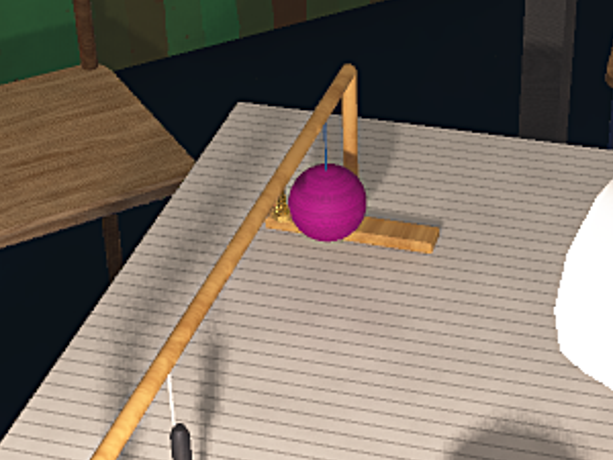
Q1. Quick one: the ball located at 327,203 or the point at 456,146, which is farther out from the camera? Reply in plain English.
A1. the point at 456,146

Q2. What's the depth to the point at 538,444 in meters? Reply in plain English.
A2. Around 1.11 m.

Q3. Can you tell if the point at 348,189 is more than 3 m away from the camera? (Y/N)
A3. N.

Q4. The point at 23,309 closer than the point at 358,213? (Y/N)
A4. N.

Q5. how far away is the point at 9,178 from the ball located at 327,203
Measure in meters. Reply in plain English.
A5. That's roughly 1.08 m.

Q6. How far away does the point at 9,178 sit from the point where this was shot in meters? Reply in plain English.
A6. The depth is 2.20 m.

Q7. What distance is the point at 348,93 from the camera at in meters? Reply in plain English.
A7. It's about 1.26 m away.

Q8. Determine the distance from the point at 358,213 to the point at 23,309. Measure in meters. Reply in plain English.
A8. Around 1.56 m, point to point.

